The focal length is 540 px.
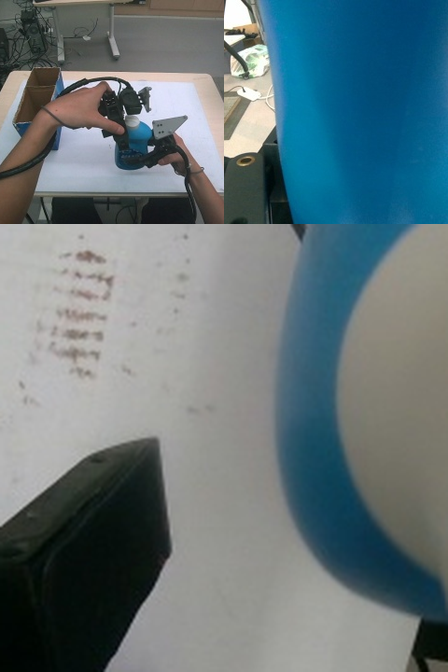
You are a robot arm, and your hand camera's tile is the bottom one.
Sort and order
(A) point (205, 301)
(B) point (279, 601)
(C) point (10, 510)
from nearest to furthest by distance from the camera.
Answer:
(A) point (205, 301) → (B) point (279, 601) → (C) point (10, 510)

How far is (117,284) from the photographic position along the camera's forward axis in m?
0.325

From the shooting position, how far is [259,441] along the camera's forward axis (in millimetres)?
322

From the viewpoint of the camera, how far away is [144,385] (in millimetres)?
332

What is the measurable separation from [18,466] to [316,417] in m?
0.312

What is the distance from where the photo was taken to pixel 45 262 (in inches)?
13.10

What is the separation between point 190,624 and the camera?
0.351 meters

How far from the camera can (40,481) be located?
0.356m

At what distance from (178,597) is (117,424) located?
0.113 metres

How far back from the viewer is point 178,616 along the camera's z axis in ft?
1.156

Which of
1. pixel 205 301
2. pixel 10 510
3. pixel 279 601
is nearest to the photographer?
pixel 205 301

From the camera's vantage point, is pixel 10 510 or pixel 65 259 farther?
pixel 10 510

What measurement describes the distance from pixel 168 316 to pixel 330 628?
214mm

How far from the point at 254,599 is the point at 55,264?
232mm

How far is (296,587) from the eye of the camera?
1.090ft

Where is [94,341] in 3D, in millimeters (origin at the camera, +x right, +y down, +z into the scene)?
(-73, -63, 334)

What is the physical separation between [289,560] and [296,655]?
0.210ft

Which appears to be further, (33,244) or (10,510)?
(10,510)

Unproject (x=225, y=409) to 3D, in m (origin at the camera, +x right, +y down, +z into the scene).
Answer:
(0.002, -0.023, 0.324)

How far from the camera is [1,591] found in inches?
2.72

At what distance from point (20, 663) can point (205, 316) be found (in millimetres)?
266

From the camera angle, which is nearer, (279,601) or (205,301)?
(205,301)

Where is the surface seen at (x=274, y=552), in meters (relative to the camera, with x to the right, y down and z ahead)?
(0.032, 0.064, 0.332)
